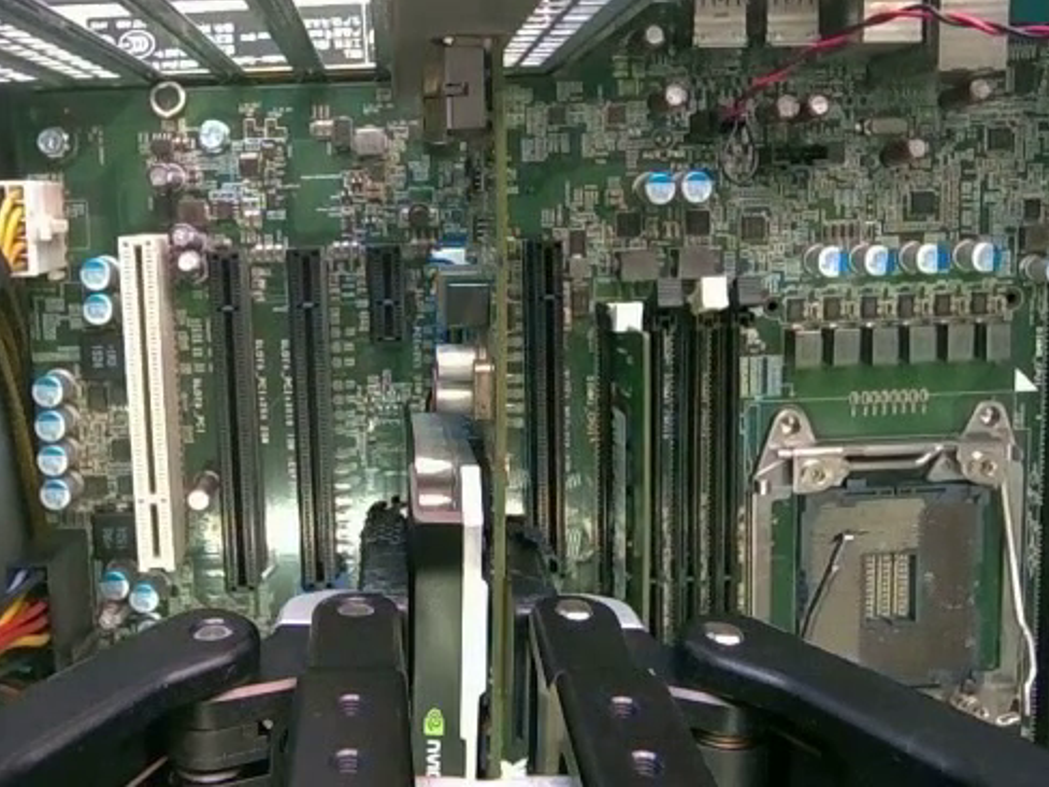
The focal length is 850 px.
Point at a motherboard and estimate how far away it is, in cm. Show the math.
Position in the image: (774, 362)
Edge pixels: (36, 277), (1047, 382)
Size in pixels = sqrt((1047 - 36)^2 + (382 - 277)^2) = 1016 px
Real size ≈ 27.5 cm
Depth = focal length * real size / size in pixels = 850 * 27.5 / 1016 = 23.0 cm
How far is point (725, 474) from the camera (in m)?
0.228
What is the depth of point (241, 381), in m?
0.224
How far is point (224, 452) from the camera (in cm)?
22.5
